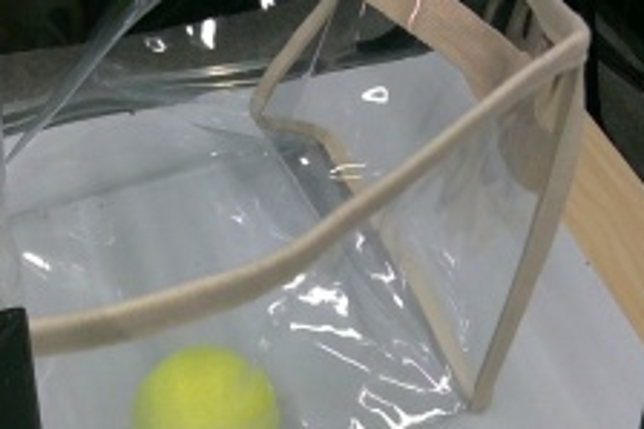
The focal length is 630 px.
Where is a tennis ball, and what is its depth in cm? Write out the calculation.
Pixel: (205, 413)
Edges: (133, 421), (277, 421)
Span in pixels = 277 − 133 = 144 px
True span ≈ 6.4 cm
Distance = focal length × true span ÷ span in pixels = 630 × 6.4 ÷ 144 = 28.0 cm
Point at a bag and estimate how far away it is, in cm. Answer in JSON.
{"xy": [260, 211], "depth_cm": 39.5}
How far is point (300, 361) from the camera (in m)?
0.348
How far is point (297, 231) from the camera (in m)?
0.389
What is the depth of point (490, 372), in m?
0.315
